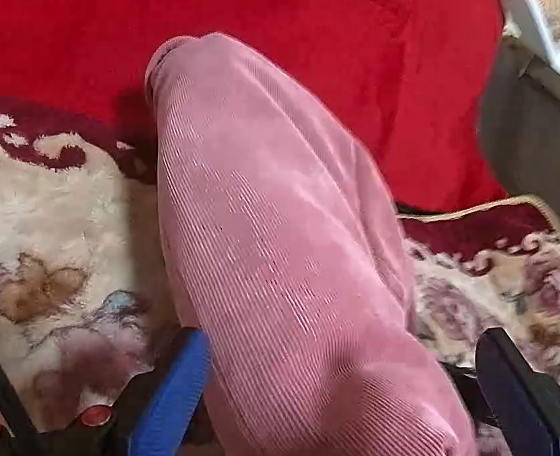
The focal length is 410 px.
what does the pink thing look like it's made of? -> ribbed fabric, like corduroy
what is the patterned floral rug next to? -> the floral rug is next to a bright red cloth.
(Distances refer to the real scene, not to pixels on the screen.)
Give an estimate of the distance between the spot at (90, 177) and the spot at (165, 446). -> I'd say 233 mm.
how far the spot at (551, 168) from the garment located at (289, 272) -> Approximately 947 mm.
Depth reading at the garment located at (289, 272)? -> 162 mm or so.
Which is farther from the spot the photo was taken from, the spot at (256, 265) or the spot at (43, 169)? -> It would be the spot at (43, 169).
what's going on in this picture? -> a gripper is held over a bunched-up pink ribbed garment lying on a floral rug and some red cloth.
